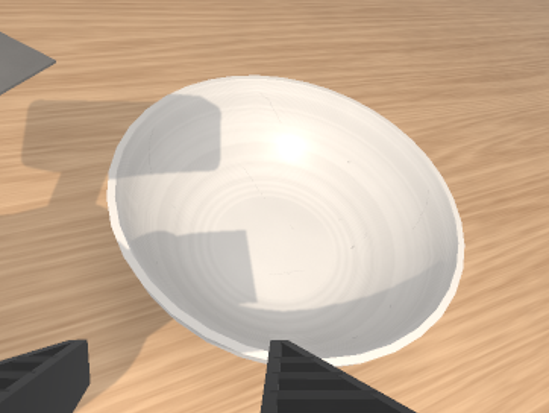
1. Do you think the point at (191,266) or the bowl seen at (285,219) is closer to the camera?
the point at (191,266)
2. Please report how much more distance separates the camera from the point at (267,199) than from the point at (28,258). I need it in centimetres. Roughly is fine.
5 centimetres
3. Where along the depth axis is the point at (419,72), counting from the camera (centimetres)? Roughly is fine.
39 centimetres
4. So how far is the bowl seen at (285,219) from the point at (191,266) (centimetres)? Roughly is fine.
6 centimetres
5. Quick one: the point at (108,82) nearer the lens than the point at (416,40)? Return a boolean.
true
